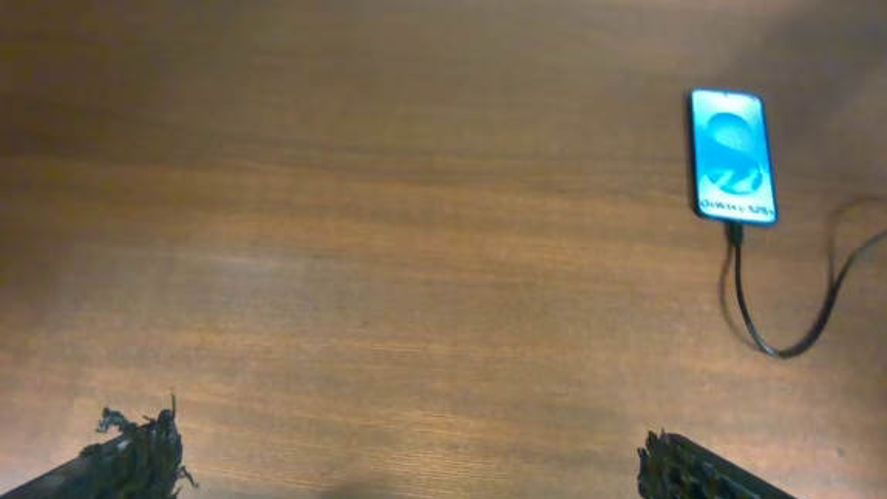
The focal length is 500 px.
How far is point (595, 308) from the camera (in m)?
0.452
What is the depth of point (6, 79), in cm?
54.1
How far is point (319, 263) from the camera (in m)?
0.464
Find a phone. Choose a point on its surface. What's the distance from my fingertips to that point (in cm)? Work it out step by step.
Where the fingertips would meet: pixel (416, 456), depth ≈ 9.5 cm
Phone: pixel (731, 152), depth ≈ 51.0 cm
Ahead = object depth − fingertip depth = 51.0 − 9.5 = 41.5 cm
Right of the fingertips ≈ 32.0 cm
Down from the fingertips ≈ -16.4 cm
Total distance = √(ahead² + right² + down²) = √(41.5² + 32.0² + (-16.4)²) = 54.9 cm
